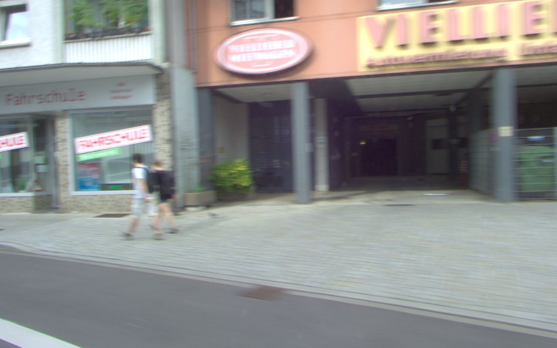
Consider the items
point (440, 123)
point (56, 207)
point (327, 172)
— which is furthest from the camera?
point (440, 123)

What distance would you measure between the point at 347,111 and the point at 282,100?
502 cm

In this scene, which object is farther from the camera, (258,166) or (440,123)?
(440,123)

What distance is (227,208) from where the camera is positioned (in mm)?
11529

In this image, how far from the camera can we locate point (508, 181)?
406 inches

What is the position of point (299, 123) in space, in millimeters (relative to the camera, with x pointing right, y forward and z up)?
(632, 11750, 1438)

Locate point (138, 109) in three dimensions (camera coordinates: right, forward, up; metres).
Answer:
(-3.96, 11.65, 1.78)

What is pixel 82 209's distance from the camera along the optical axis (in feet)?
40.0

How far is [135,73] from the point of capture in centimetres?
1133

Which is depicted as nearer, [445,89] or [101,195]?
[101,195]

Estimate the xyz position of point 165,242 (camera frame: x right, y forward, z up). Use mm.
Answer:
(-2213, 8019, -1294)

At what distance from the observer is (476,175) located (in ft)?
43.7

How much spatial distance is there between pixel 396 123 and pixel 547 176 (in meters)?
15.1

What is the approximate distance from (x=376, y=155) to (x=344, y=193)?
97.1 ft

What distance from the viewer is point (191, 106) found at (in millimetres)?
12335

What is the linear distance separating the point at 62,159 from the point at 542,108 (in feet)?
64.5

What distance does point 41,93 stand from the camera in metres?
12.4

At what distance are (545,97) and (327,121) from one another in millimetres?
9473

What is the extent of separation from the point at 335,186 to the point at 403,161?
9.50 metres

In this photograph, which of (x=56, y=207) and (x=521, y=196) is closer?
(x=521, y=196)

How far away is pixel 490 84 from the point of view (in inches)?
510

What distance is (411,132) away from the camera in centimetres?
2467

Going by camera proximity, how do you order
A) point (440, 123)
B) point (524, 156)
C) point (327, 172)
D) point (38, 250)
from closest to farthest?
1. point (38, 250)
2. point (524, 156)
3. point (327, 172)
4. point (440, 123)
